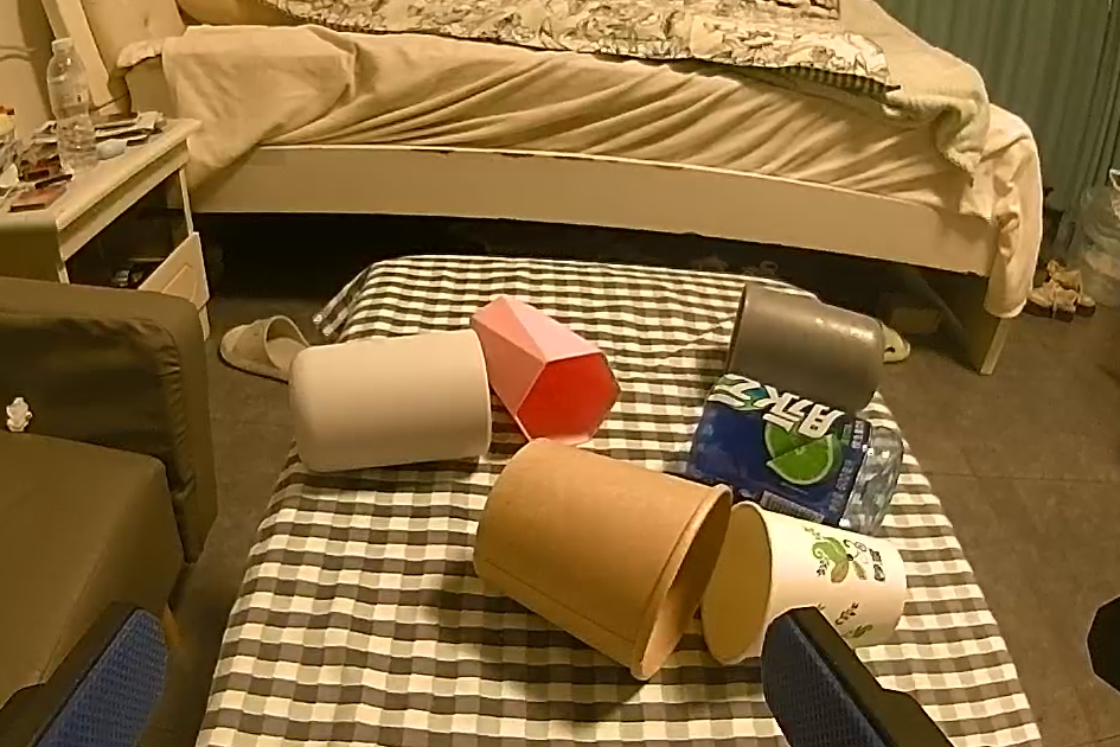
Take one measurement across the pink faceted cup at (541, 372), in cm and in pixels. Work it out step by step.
Physical size ≈ 10.5 cm
Edges: (478, 309), (596, 427)
Apparent size = sqrt((596 - 478)^2 + (427 - 309)^2) = 167 px
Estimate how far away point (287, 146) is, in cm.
129.5
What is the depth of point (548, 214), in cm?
132.9
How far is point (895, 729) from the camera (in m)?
0.07
